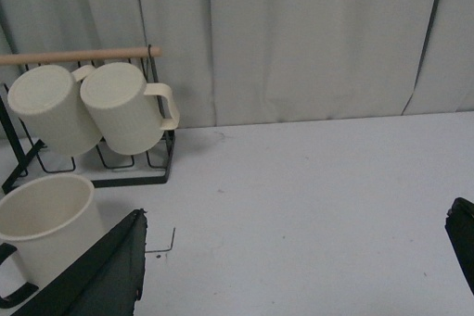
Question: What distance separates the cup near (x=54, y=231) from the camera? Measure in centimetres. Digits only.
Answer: 33.0

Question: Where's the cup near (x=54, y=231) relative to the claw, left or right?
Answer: left

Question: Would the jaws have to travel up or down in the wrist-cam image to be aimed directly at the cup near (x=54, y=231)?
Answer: down

